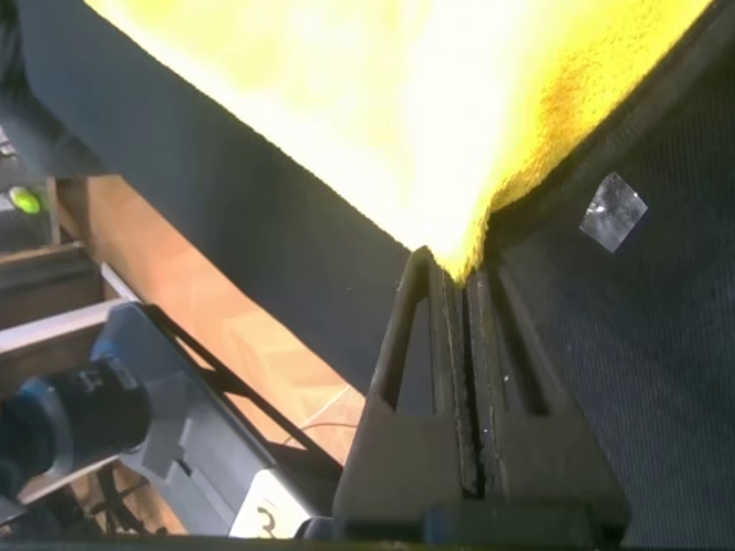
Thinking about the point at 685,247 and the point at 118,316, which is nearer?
the point at 685,247

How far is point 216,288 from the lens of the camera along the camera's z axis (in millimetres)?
1740

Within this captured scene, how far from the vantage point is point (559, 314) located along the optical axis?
215mm

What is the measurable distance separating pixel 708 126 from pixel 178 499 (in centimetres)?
47.7

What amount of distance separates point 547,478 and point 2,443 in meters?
0.418

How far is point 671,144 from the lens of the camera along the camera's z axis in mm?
169

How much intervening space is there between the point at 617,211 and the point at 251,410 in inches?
12.81

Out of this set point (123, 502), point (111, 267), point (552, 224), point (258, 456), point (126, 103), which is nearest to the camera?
point (552, 224)

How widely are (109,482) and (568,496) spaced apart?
3158 millimetres

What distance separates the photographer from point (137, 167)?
0.438m

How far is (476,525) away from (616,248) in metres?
0.157

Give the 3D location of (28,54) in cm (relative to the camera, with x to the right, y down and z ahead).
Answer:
(-33.3, -21.8, 52.1)

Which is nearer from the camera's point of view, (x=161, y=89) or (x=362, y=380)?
(x=362, y=380)

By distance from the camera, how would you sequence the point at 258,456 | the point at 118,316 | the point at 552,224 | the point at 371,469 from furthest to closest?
the point at 118,316 → the point at 258,456 → the point at 552,224 → the point at 371,469

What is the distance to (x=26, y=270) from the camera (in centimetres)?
219.1

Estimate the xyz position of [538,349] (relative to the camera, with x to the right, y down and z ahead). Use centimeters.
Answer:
(3.4, 1.5, 9.6)

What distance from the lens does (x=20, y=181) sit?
88.21 inches

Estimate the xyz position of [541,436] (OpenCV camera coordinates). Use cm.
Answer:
(2.9, 2.7, 8.1)

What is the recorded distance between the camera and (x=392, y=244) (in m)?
0.272

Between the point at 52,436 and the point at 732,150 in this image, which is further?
the point at 52,436

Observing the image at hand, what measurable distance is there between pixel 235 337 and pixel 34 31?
1.312 metres

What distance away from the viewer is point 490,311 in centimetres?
10.9

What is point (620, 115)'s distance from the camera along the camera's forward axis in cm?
17.8
